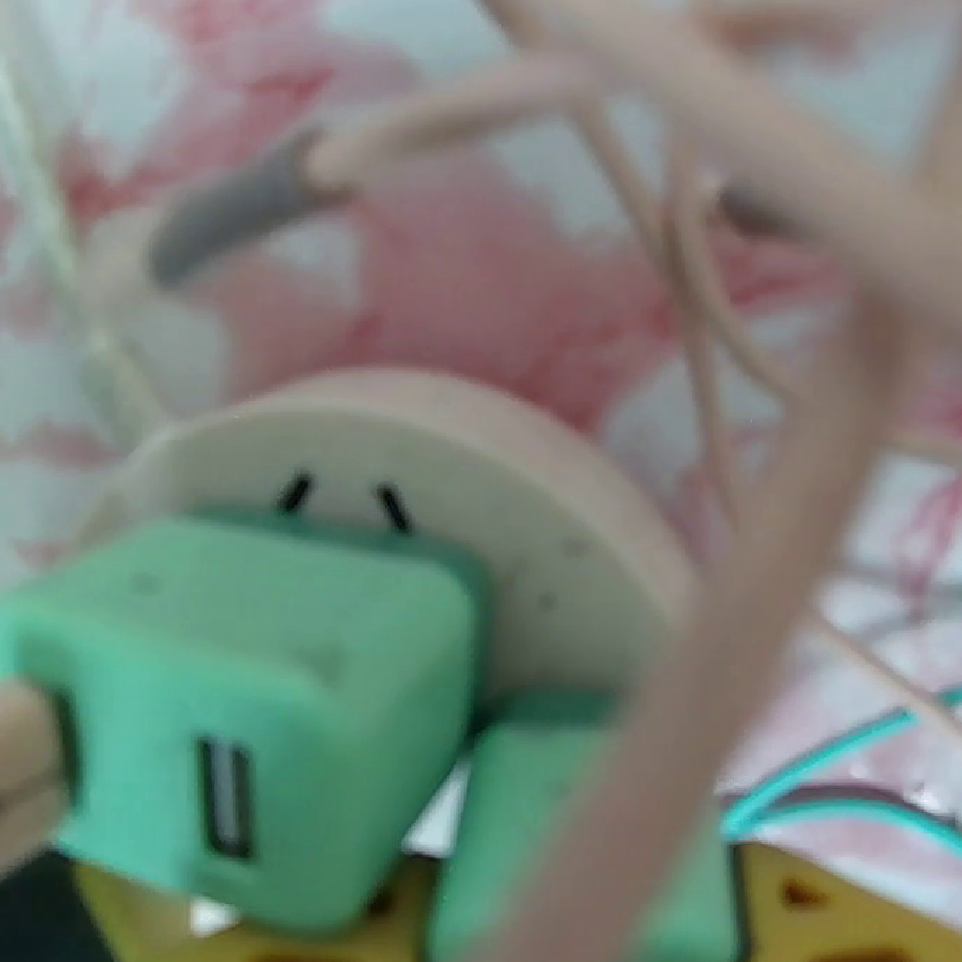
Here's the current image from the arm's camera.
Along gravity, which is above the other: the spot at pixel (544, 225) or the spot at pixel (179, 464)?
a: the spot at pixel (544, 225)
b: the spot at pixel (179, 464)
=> b
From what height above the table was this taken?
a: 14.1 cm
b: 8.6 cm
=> a
